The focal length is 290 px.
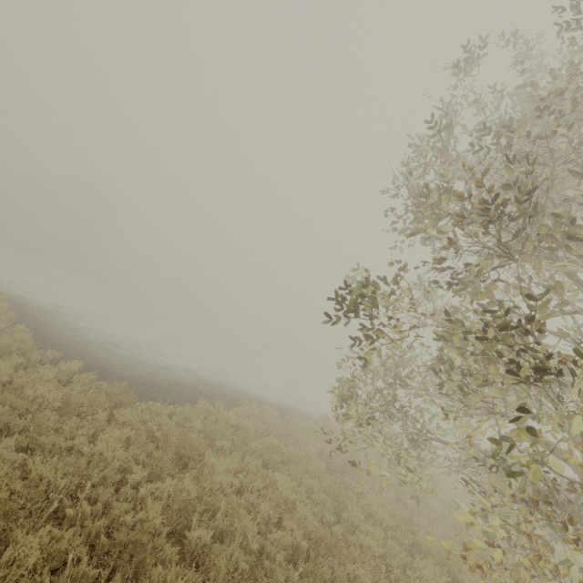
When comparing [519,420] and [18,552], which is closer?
[519,420]

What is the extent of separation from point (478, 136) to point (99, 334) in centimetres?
1773

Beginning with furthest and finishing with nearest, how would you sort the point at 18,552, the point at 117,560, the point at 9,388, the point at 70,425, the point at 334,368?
the point at 334,368 > the point at 9,388 > the point at 70,425 > the point at 117,560 > the point at 18,552

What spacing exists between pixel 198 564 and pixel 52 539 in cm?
206

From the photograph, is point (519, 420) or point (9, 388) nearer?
point (519, 420)

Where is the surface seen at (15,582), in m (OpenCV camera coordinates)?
(-3.04, 3.21, 3.21)

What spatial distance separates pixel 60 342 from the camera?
11703 millimetres

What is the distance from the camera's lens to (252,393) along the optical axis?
16750mm

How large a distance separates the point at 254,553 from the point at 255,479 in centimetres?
196

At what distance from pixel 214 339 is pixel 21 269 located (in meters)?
20.0

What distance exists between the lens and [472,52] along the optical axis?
653 centimetres

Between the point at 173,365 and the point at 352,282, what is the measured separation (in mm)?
12831

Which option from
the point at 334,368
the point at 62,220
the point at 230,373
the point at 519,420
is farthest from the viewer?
the point at 334,368

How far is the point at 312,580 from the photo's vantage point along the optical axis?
4.64m

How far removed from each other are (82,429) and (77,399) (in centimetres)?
87

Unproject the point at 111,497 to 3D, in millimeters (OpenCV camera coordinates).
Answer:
(-2924, 3354, 4738)

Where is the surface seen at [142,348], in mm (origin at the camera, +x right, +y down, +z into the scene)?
(-8367, 3198, 16375)

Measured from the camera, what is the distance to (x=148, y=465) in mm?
6043

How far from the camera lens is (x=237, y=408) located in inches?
430

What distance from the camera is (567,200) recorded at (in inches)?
175

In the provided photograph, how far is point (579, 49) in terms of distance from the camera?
487cm

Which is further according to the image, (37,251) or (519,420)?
(37,251)
